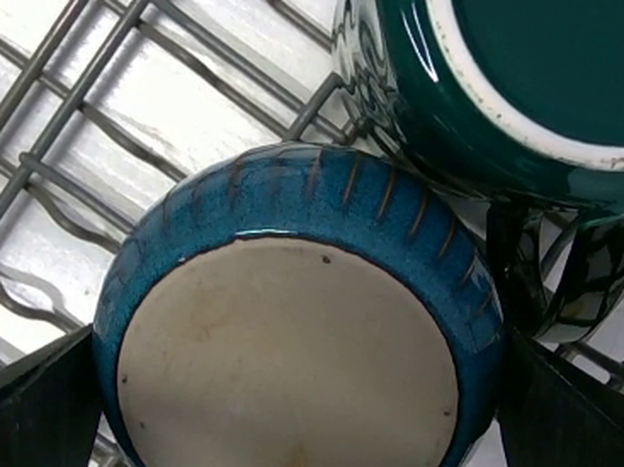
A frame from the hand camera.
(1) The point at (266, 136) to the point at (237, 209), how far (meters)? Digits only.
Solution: 0.092
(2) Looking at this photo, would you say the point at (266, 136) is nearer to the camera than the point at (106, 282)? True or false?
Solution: false
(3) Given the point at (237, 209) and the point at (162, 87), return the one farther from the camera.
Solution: point at (162, 87)
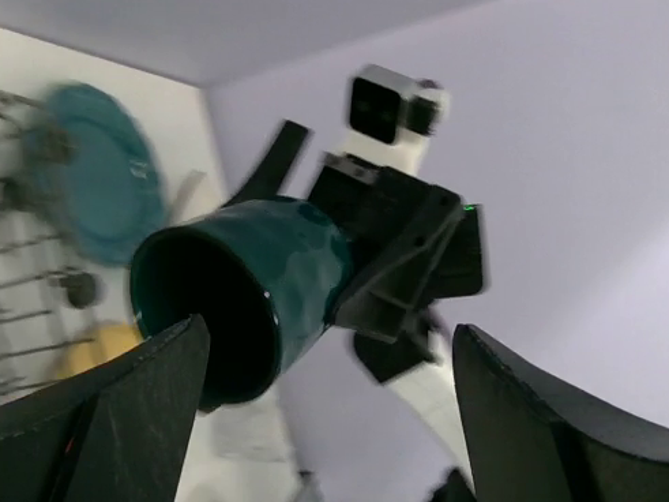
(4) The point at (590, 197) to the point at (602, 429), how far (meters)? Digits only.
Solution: 0.815
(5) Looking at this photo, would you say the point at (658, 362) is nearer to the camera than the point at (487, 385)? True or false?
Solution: false
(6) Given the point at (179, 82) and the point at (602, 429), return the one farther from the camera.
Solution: point at (179, 82)
